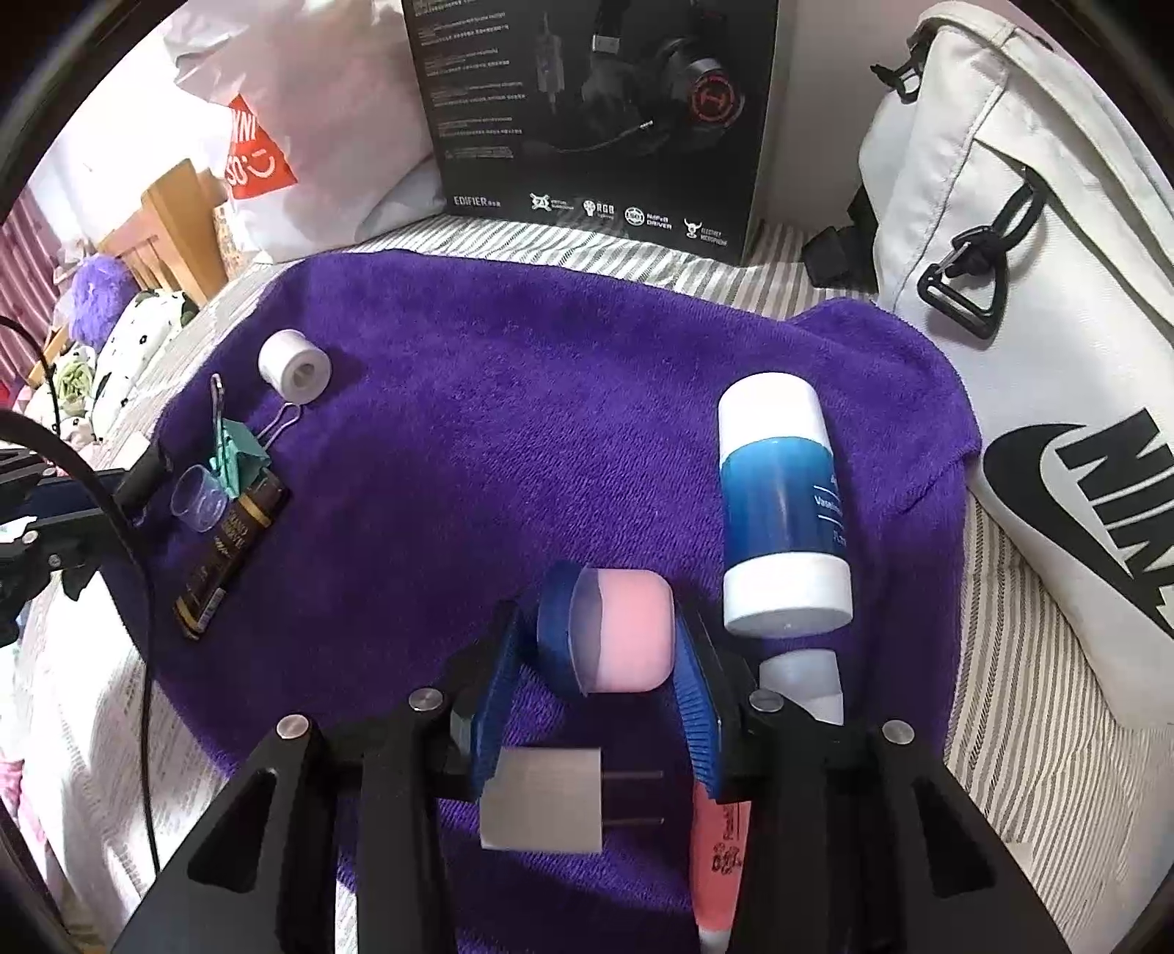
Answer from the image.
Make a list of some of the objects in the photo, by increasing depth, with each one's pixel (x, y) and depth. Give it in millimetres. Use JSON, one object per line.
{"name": "blue and white bottle", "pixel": [787, 574], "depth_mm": 99}
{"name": "white tape roll", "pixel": [300, 371], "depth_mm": 169}

